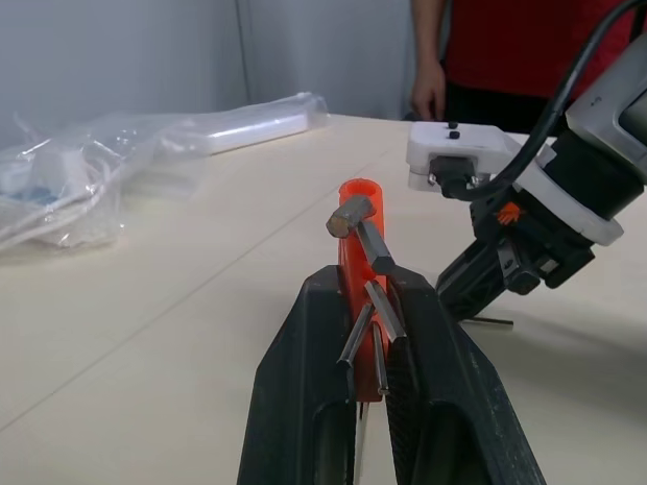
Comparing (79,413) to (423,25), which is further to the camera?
(423,25)

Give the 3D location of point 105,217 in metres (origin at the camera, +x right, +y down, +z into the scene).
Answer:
(-0.207, -0.024, 0.389)

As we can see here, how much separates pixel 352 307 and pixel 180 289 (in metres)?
0.267

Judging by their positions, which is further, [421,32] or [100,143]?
[421,32]

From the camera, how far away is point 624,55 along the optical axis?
0.189 meters

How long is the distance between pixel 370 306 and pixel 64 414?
0.225 meters

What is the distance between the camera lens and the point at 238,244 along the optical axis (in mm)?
376

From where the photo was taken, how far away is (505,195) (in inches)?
8.34

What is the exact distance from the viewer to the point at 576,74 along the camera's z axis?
0.185 m

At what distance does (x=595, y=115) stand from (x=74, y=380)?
12.27 inches

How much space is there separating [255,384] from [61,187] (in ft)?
1.348

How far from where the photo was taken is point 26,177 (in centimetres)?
39.2

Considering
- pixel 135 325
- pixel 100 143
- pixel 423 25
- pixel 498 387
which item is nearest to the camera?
pixel 498 387

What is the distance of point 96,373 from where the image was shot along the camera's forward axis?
0.807 ft

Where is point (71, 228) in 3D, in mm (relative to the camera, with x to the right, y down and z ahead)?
(-226, -12, 366)

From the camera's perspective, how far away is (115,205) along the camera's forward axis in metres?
0.403

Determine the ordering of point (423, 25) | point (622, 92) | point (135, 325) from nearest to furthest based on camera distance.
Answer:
point (622, 92) < point (135, 325) < point (423, 25)

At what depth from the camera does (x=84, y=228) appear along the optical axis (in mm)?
372

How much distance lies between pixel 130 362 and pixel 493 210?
231mm

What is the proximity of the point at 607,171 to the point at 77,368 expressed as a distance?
30.8 centimetres

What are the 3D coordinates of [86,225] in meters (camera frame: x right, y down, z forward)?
(-0.217, -0.015, 0.373)

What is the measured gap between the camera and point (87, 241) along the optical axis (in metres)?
0.374

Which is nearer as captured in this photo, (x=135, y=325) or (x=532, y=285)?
(x=532, y=285)
